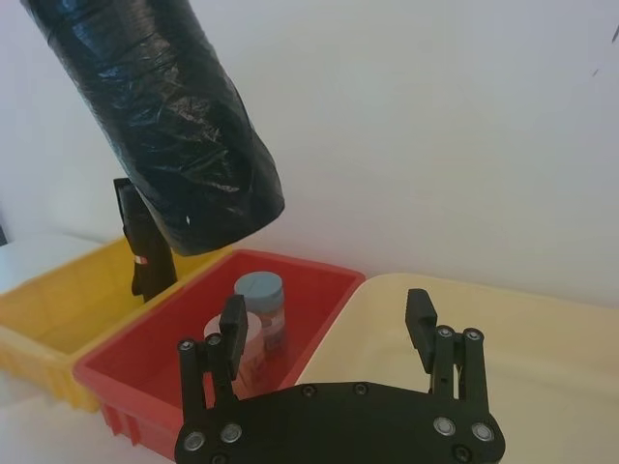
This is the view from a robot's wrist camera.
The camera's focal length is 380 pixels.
When you look at this photo, can you tell me which of the two, point (349, 255) or point (335, 389), is positioned farther away from the camera that took it?
point (349, 255)
When you look at this photo, can you tell me which of the two, point (338, 284) or the roll at (175, 127), is positioned farther away from the camera that took it?
point (338, 284)
When you look at this photo, can you tell me which of the two, point (173, 211) or point (322, 419), is positioned farther away from the camera that took it?
point (173, 211)
When you look at this photo, can you tell me which of the two, point (430, 344) or point (586, 419), is positioned farther away from the camera that took it?
point (586, 419)
how far between the roll at (175, 127) and point (586, 419)
Measure in cm. Roughly is fine. Digits only.
40
